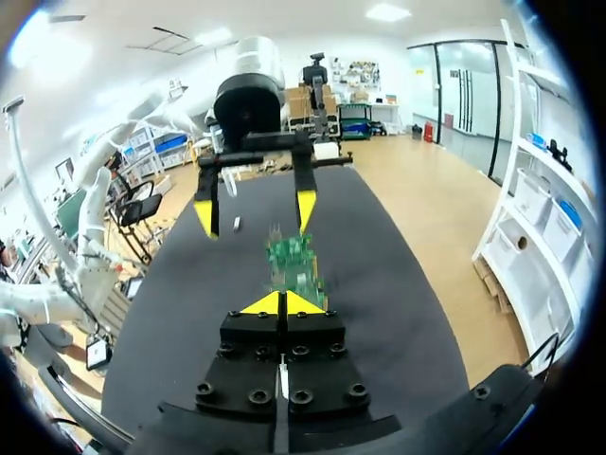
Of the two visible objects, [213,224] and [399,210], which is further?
[399,210]

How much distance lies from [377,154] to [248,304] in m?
3.07

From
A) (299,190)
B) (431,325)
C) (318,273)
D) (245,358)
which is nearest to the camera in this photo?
(245,358)

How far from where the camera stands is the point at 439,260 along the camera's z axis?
113.4 centimetres

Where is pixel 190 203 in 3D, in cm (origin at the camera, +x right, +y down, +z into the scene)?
(-39.4, -7.5, 71.4)

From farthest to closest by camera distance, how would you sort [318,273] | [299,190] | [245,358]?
[318,273], [299,190], [245,358]

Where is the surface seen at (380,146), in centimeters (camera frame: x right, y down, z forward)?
(154.7, -132.6, 308.5)

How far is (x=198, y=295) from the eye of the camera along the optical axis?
37.7 cm

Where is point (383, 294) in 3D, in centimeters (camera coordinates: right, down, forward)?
(16.7, 13.0, 32.0)

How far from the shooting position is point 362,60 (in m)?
2.91

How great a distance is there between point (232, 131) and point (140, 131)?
17.004 feet

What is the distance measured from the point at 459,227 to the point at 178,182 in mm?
4070

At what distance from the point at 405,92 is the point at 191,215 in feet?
15.69

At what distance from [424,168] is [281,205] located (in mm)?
2576

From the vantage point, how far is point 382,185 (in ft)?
6.68

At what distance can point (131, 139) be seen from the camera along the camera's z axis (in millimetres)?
3456

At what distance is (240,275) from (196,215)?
34.0 centimetres

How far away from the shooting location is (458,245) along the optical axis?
46.58 inches

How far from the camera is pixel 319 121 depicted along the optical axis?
2.19 m

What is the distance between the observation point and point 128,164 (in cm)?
231.7

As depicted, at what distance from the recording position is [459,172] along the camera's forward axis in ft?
6.82

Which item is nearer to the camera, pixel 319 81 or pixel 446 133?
pixel 319 81

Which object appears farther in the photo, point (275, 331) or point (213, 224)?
point (213, 224)
